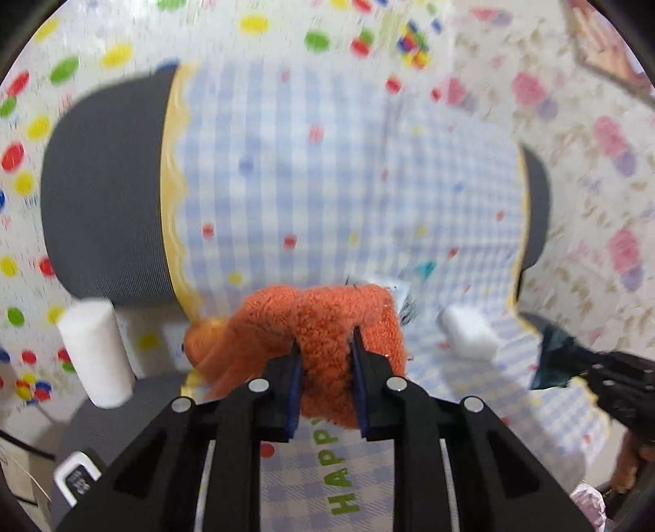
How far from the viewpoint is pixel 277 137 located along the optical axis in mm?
226

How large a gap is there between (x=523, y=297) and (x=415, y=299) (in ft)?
1.493

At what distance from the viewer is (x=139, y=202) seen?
19.4cm

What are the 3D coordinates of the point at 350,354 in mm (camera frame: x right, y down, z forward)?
(10, 37, 101)

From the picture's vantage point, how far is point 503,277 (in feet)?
1.326

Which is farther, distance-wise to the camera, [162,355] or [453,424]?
[162,355]

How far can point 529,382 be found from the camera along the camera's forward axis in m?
0.253

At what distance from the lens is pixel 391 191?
29.2 centimetres

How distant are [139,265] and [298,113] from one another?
8.92 inches

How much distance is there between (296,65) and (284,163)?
0.432ft

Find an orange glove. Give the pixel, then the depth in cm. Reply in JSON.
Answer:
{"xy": [327, 328], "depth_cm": 10.6}

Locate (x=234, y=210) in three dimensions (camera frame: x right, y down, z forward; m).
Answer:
(-0.090, -0.055, 0.230)

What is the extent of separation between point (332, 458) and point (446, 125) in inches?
17.09

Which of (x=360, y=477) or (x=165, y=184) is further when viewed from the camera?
(x=165, y=184)

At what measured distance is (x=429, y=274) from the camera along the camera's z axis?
1.165 ft

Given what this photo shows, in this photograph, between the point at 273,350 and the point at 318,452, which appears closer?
the point at 273,350

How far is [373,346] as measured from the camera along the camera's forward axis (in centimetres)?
12.0

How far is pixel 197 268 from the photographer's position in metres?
0.236
